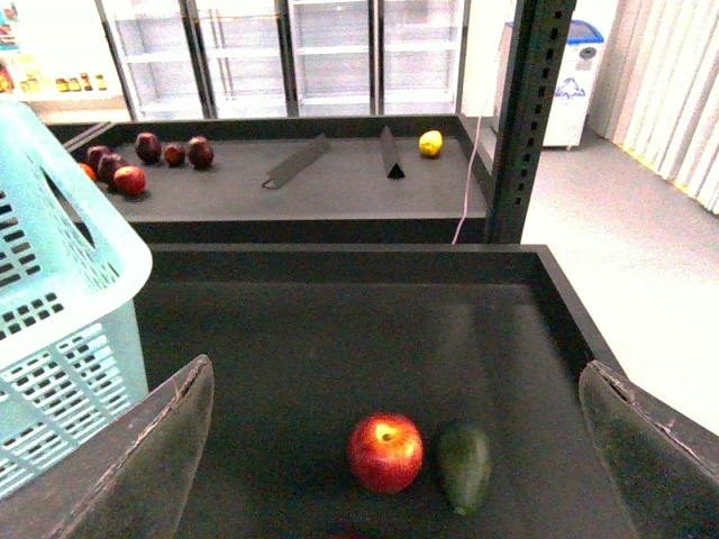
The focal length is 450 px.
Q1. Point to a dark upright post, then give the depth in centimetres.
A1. (528, 112), 64.6 cm

